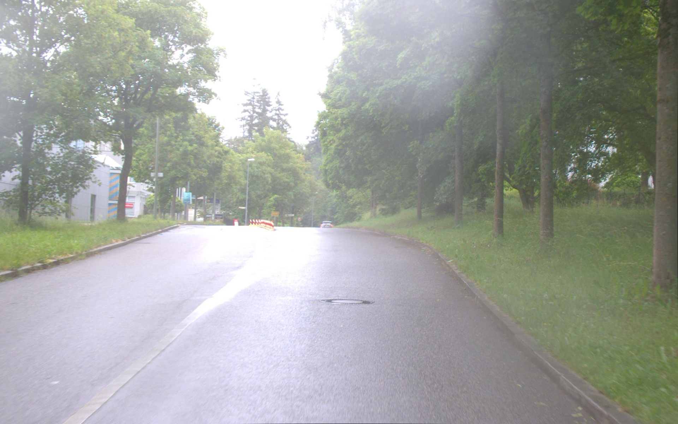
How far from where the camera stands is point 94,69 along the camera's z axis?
4033cm

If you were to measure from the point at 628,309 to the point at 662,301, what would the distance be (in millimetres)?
461

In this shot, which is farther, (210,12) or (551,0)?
(210,12)

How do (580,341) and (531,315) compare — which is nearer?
(580,341)

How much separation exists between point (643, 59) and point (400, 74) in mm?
16722

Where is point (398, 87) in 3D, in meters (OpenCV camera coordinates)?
(2.14, -4.16, 42.13)

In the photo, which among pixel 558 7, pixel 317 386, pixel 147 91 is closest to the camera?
pixel 317 386

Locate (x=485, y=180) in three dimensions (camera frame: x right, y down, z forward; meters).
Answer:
(5.82, -1.06, 47.24)

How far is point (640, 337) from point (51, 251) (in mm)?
15804

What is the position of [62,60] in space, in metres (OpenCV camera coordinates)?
(-9.60, -5.11, 42.38)

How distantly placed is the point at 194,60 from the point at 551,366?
1610 inches

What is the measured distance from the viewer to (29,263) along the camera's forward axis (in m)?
22.1

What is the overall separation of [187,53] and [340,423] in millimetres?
46173

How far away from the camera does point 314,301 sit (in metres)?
16.2

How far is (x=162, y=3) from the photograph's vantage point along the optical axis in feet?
167

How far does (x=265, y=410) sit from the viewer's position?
828 cm

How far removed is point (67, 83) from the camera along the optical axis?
126ft

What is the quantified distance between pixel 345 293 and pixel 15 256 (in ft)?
24.6

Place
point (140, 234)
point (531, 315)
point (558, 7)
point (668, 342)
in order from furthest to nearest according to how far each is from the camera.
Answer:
point (140, 234), point (558, 7), point (531, 315), point (668, 342)

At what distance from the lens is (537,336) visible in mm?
12185

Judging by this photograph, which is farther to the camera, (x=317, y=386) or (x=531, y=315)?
(x=531, y=315)

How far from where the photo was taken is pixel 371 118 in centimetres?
5484

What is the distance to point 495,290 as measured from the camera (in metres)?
17.3
